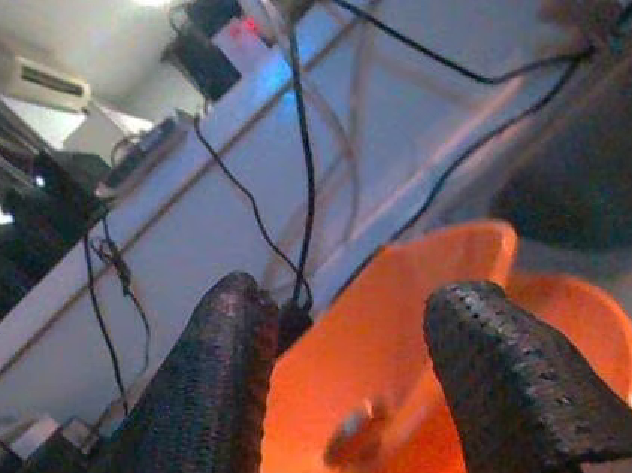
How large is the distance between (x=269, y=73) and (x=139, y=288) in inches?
10.91

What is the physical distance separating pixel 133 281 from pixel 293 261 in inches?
7.22

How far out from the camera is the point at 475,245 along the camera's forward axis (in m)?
0.264

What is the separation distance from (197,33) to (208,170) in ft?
0.563

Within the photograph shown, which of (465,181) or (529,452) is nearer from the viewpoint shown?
(529,452)

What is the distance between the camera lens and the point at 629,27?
595 mm

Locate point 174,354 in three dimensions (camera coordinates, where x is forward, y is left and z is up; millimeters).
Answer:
(78, 19, -16)

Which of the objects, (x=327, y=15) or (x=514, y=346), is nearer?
(x=514, y=346)

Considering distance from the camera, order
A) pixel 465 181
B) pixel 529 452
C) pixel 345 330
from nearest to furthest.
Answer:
pixel 529 452, pixel 345 330, pixel 465 181

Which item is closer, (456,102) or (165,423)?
(165,423)

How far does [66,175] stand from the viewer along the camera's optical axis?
688 mm

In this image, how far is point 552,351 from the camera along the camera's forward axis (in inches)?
2.91

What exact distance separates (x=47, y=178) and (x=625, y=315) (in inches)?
25.53

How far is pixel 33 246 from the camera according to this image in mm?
727

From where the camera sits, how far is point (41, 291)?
658 mm

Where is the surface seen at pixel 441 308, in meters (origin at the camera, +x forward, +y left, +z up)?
(0.098, -0.021, -0.012)

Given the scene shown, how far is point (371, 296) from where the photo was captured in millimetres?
342

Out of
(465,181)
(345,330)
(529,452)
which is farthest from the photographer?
(465,181)

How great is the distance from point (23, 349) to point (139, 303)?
14.8cm

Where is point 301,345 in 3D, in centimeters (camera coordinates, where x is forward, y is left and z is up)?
(35.1, 0.9, -6.5)

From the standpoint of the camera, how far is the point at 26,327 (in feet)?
2.187

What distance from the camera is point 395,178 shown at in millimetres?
653
